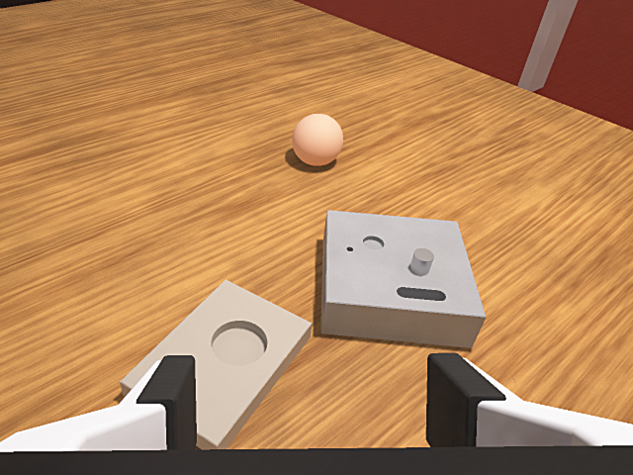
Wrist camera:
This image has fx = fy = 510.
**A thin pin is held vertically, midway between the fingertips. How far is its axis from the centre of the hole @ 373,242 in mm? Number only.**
178

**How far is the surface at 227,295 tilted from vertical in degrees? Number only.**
90

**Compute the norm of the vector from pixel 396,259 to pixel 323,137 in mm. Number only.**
139

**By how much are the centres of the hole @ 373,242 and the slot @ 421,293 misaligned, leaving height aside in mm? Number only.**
48

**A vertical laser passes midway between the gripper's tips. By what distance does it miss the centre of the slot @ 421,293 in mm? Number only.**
147

